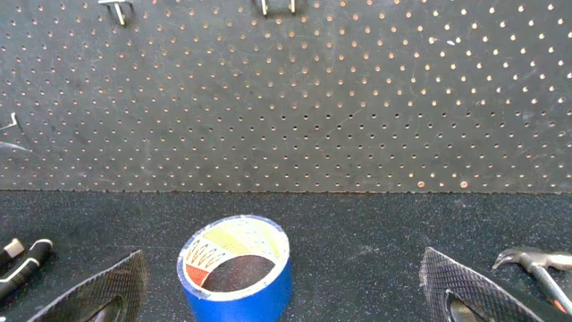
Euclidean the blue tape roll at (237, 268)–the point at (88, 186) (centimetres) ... 27.5
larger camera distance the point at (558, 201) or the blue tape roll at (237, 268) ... point at (558, 201)
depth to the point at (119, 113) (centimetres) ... 35.8
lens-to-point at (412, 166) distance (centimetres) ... 35.2
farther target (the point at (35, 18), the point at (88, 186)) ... point at (88, 186)
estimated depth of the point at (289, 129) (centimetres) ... 34.6
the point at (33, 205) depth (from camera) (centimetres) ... 39.7
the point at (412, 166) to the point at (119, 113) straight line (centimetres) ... 36.3
